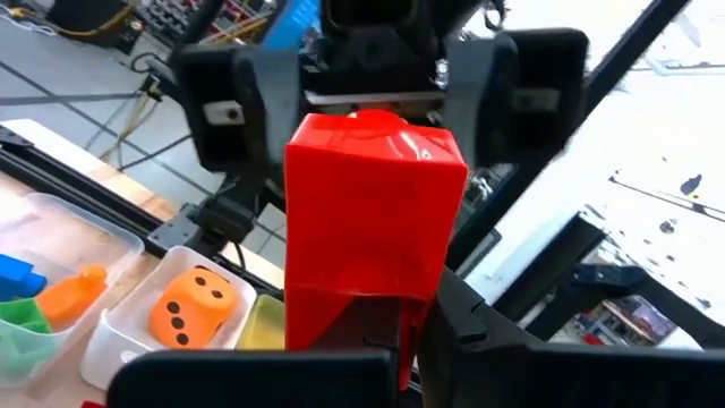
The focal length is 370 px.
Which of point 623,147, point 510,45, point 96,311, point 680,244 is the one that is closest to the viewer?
point 510,45

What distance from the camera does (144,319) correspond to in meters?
0.466

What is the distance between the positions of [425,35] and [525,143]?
71 mm

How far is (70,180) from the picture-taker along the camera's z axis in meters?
0.604

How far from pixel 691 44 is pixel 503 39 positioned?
3607 mm

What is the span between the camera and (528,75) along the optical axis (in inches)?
6.40

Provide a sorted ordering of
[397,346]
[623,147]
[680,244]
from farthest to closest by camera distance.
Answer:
[623,147], [680,244], [397,346]

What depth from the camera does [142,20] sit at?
13.657 ft

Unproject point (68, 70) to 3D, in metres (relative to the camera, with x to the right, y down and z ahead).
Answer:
(-2.515, -1.157, 3.072)

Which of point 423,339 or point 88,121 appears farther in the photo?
point 88,121

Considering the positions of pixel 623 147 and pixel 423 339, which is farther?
pixel 623 147

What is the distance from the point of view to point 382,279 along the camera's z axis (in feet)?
0.240

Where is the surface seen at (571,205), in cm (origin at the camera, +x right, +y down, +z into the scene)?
(203.5, -1.9, 360.9)

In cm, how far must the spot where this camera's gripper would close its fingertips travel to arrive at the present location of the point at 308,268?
4.4

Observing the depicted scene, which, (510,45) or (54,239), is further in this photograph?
(54,239)

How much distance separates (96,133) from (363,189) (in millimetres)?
3218

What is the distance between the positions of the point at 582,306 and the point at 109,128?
3.224m

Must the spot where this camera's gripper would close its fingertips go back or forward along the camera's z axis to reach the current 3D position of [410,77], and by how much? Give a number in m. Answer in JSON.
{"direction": "forward", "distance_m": 0.066}

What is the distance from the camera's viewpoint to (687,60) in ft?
8.995

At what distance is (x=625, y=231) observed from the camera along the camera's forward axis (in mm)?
3471

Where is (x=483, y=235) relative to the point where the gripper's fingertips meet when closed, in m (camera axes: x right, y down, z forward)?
(0.187, 0.027, 0.508)

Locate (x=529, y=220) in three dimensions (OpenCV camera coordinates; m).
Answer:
(1.629, 0.127, 3.639)

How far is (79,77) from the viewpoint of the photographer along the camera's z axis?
3110 millimetres

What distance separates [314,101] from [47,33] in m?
4.700

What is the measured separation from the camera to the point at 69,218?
1.805 feet

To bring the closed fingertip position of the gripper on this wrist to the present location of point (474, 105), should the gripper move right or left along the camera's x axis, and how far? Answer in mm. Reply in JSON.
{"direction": "right", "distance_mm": 31}

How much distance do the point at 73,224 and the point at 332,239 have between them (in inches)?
25.33
